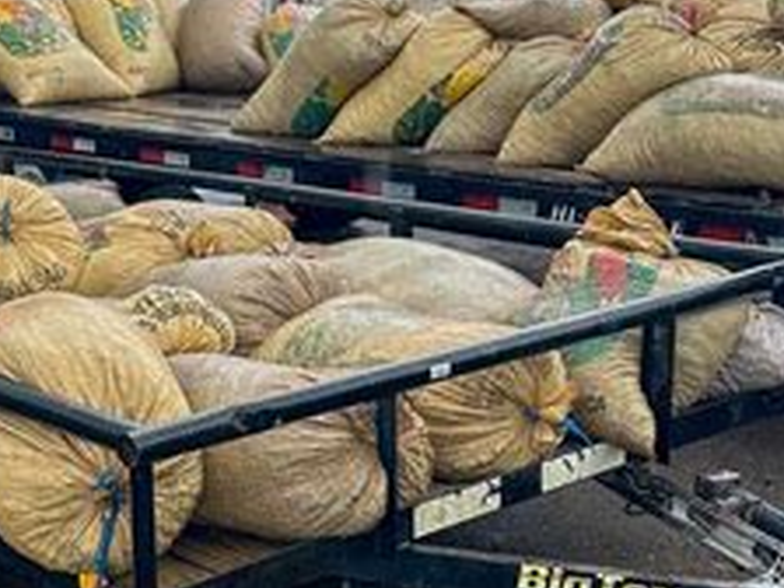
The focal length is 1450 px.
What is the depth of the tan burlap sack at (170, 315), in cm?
309.8
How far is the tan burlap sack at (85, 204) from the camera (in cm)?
496.1
